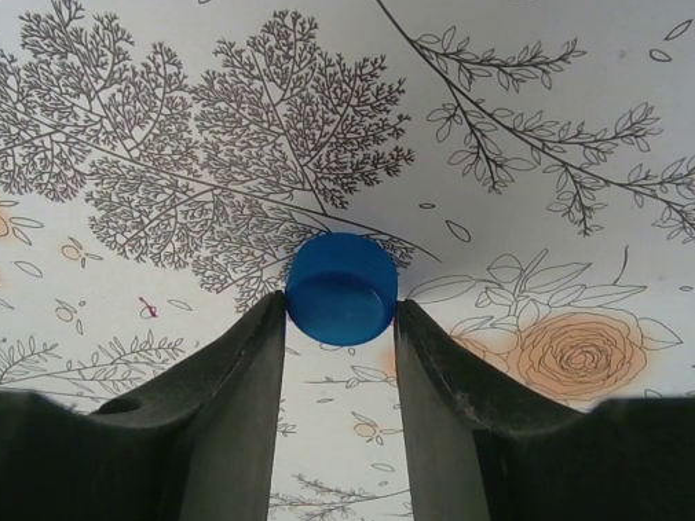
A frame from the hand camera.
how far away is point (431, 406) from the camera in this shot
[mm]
Looks like 85 millimetres.
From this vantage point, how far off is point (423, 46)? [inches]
It's roughly 4.5 inches from the lens.
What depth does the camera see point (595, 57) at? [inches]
4.4 inches, roughly.
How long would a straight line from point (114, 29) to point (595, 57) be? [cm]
About 10.5 centimetres.
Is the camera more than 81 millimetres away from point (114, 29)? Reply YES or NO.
YES
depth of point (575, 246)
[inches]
That's 5.5 inches.
